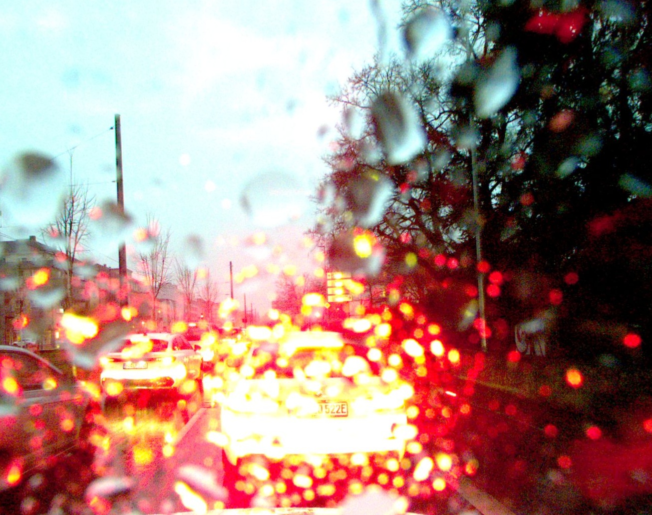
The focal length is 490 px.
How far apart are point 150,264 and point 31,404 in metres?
20.9

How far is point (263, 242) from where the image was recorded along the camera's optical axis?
3602 centimetres

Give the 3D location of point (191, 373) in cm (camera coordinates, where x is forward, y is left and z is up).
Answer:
(1178, 344, -288)

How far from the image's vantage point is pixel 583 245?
894 cm

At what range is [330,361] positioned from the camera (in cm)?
434

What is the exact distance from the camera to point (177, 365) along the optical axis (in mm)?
10365

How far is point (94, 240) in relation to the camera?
13736mm

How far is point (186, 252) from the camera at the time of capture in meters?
33.7

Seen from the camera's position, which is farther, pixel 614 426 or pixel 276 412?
pixel 614 426

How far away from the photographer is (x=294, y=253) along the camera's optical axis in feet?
144

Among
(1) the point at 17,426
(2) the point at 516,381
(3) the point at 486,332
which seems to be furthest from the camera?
(3) the point at 486,332

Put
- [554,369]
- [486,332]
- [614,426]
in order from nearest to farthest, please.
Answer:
[614,426], [554,369], [486,332]

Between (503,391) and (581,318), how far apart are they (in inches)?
76.2

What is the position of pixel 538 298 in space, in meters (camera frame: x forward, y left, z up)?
(14.88, -6.07, -1.22)

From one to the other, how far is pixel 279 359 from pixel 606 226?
20.2 feet

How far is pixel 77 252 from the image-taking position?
1391cm

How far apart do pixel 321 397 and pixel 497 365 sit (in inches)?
278

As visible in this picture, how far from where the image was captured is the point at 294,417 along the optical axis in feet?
13.7

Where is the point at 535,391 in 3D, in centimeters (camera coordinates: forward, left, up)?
(887, -367, -237)

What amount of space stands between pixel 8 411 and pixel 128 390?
6.58 m

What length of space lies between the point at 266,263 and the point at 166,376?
26180mm

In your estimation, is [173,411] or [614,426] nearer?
[614,426]

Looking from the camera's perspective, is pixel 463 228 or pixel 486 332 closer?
pixel 486 332
